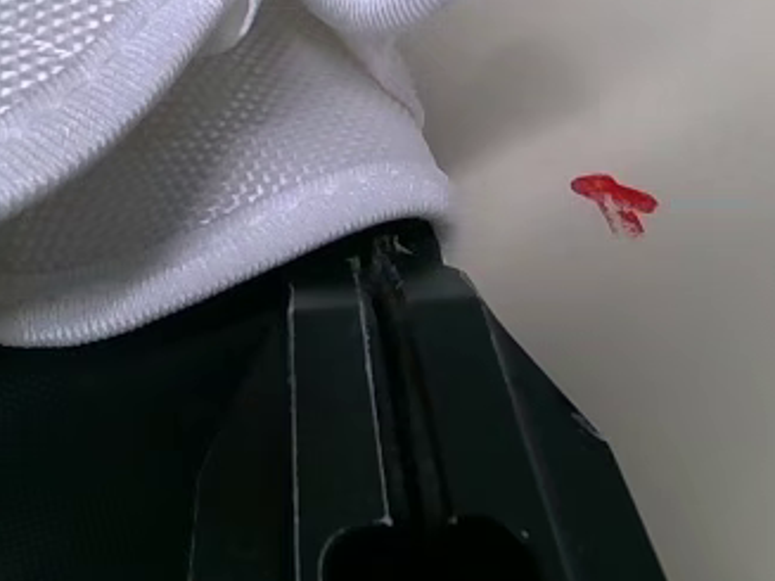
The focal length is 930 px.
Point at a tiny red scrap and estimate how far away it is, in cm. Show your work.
Pixel: (619, 200)
Endpoints: (572, 184), (642, 219)
Apparent span = √((642 - 572)² + (219 - 184)²) = 78 px
Actual span ≈ 1.1 cm
Depth = focal length × actual span / apparent span = 930 × 1.1 / 78 = 13.1 cm
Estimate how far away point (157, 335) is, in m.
0.089
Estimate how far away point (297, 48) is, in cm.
9.9
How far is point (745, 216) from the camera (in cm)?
12.8
